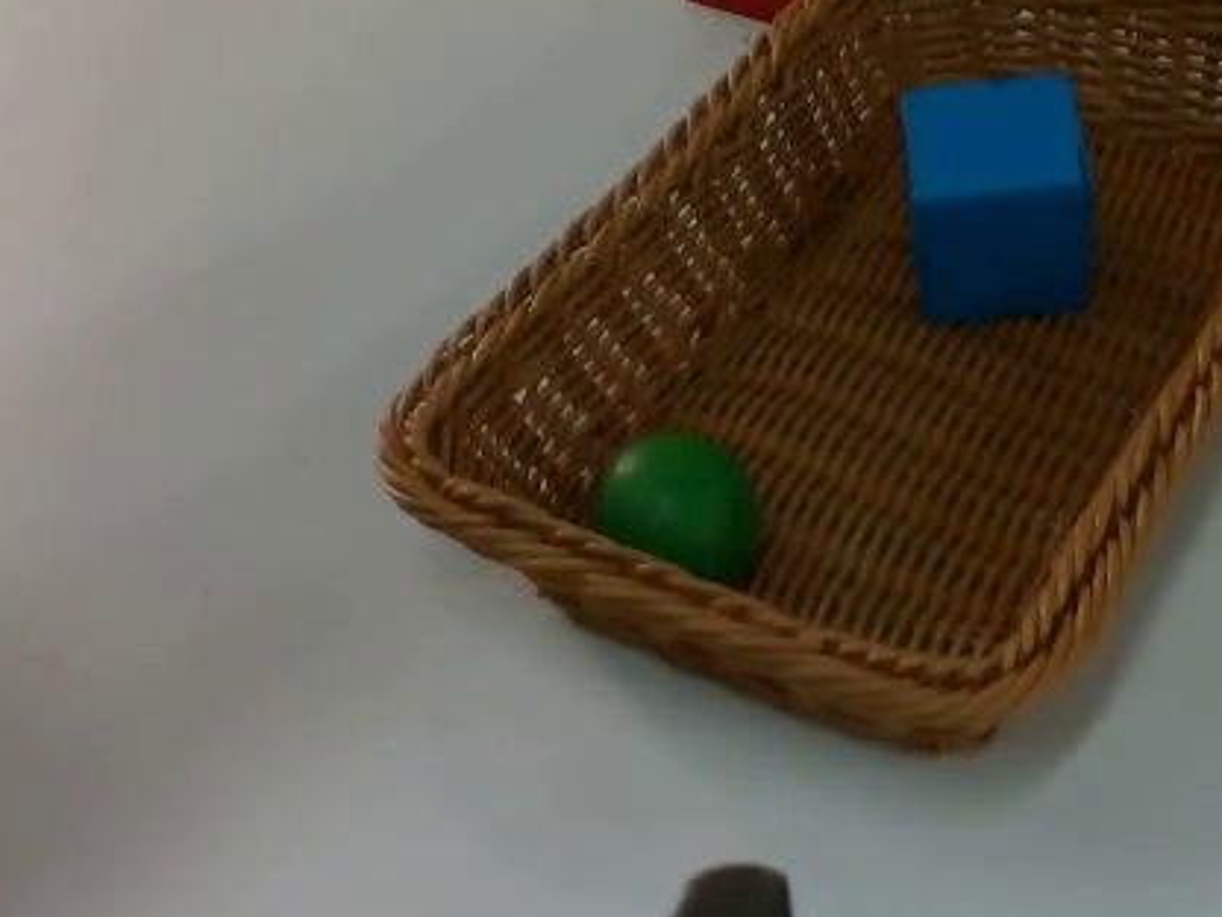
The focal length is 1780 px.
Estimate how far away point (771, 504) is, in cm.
49.5
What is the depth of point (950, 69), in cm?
60.8
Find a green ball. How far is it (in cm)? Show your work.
Location: (680, 504)
Edges: (608, 466), (761, 533)
Size in pixels = √((761 − 608)² + (533 − 466)²) = 167 px
Actual size ≈ 4.3 cm
Depth = focal length × actual size ÷ size in pixels = 1780 × 4.3 ÷ 167 = 45.8 cm
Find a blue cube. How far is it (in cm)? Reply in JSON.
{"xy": [997, 195], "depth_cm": 49.8}
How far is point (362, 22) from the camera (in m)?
0.67
